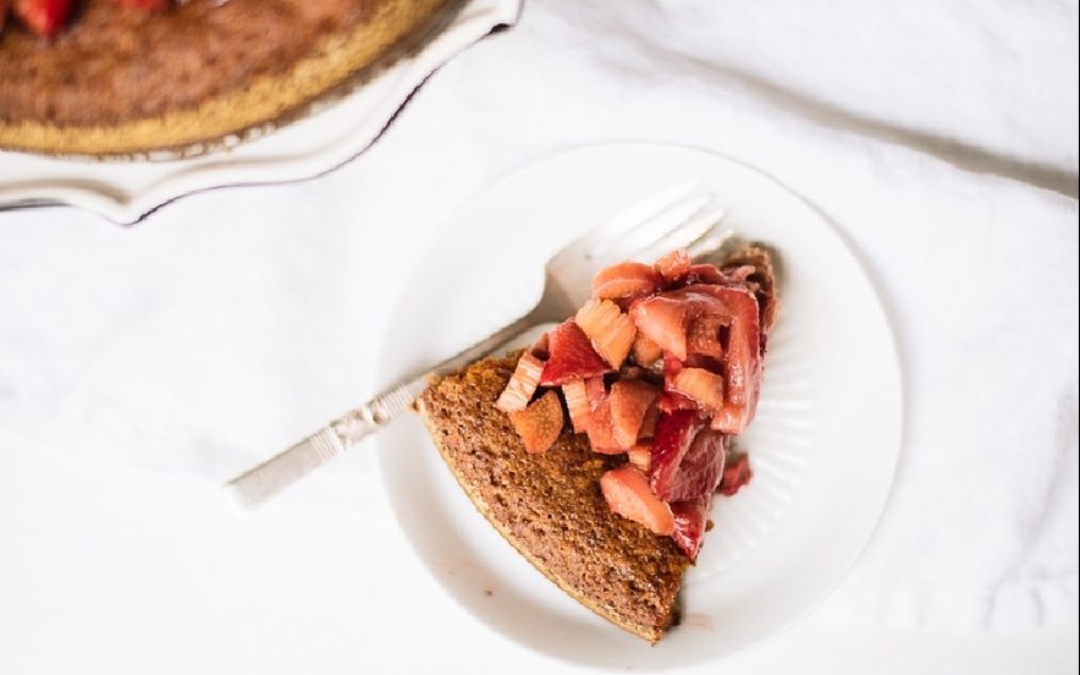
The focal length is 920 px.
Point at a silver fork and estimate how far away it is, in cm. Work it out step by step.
Pixel: (556, 305)
Endpoints: (237, 499), (710, 195)
Apparent size = sqrt((710 - 237)**2 + (499 - 195)**2) = 562 px
True size ~ 17.7 cm
Distance from the camera = focal length * true size / apparent size = 920 * 17.7 / 562 = 29.0 cm
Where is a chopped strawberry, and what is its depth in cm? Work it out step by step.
Pixel: (672, 446)
Endpoints: (656, 493), (684, 410)
Apparent size = sqrt((684 - 656)**2 + (493 - 410)**2) = 88 px
True size ~ 2.6 cm
Distance from the camera = focal length * true size / apparent size = 920 * 2.6 / 88 = 27.2 cm
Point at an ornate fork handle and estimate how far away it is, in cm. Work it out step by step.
Pixel: (361, 423)
Endpoints: (236, 497), (539, 313)
Apparent size = sqrt((539 - 236)**2 + (497 - 313)**2) = 354 px
True size ~ 11.0 cm
Distance from the camera = focal length * true size / apparent size = 920 * 11.0 / 354 = 28.6 cm
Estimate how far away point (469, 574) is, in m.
0.301
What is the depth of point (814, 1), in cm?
29.3
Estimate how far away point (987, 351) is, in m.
0.301
